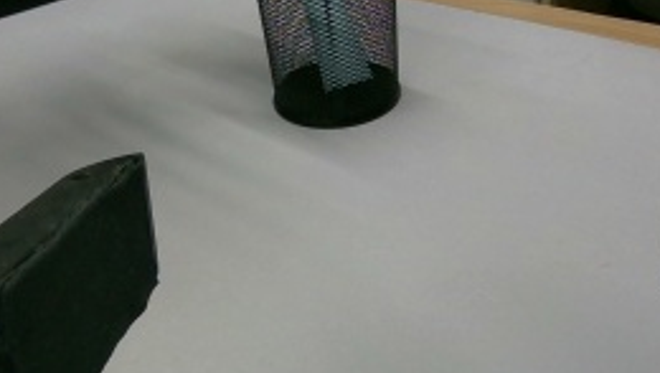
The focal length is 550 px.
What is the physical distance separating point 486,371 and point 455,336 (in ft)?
0.057

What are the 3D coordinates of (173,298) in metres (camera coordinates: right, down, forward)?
(-0.064, 0.046, 0.237)

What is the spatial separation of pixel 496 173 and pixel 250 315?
14.0cm

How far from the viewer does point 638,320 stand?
0.201 meters

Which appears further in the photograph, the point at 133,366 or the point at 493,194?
the point at 493,194

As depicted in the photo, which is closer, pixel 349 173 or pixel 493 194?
pixel 493 194

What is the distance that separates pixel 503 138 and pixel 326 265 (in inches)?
5.15

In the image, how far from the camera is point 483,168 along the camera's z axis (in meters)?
0.282

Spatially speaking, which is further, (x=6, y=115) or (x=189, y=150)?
(x=6, y=115)

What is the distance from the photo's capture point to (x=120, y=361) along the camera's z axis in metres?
0.213

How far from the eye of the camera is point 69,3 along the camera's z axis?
580mm

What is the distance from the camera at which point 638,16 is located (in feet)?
5.732

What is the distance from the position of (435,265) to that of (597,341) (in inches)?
2.65

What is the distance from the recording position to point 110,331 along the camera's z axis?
0.080 m

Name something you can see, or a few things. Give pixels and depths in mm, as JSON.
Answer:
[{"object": "handle", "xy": [328, 1], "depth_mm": 280}]

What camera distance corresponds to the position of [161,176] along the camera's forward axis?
30.9cm

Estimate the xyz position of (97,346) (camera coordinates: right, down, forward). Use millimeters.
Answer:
(-31, 21, 77)

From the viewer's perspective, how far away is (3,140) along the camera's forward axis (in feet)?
1.170
